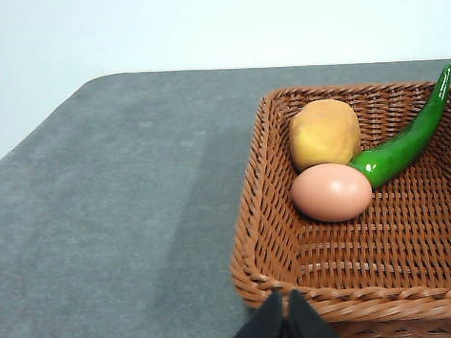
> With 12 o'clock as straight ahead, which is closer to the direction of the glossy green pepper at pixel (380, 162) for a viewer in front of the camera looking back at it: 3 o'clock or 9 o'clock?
9 o'clock
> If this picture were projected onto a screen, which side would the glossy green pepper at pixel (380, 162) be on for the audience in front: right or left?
Right
